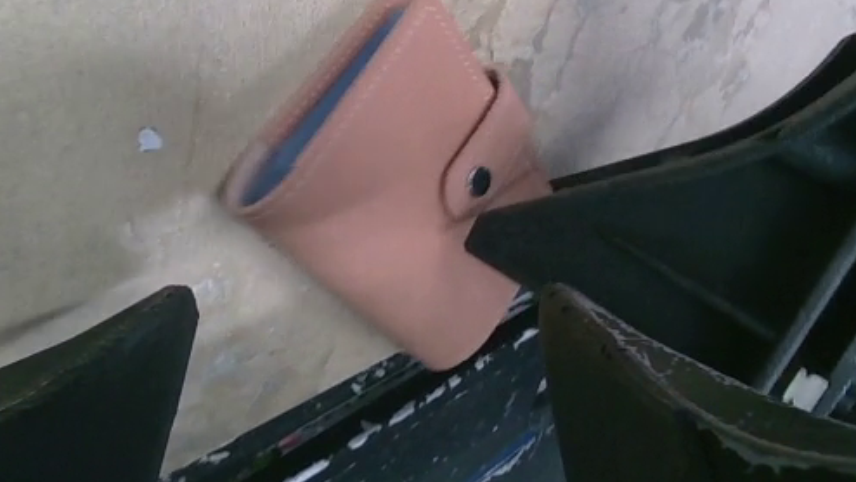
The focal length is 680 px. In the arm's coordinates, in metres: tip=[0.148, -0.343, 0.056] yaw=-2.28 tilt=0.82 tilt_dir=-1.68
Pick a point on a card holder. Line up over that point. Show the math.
Card holder: pixel (368, 179)
Spot straight below the gripper: (279, 243)
Gap right in the image ≈ 0.022 m
Gap up in the image ≈ 0.014 m
Image right, in the arm's axes = (cos(yaw), sin(yaw)) = (cos(-2.28), sin(-2.28)) = (-0.651, -0.759)
Image up, in the arm's axes = (-sin(yaw), cos(yaw)) = (0.759, -0.651)
Move = gap right * image right + gap up * image up = 0.022 * (-0.651, -0.759) + 0.014 * (0.759, -0.651) = (-0.004, -0.026) m
Goal = tip + move = (0.148, -0.343) + (-0.004, -0.026) = (0.144, -0.369) m
Length of the move = sqrt((-0.004)^2 + (-0.026)^2) = 0.026 m
Lined up already (within 0.02 m)? 0.026 >= 0.02, so no
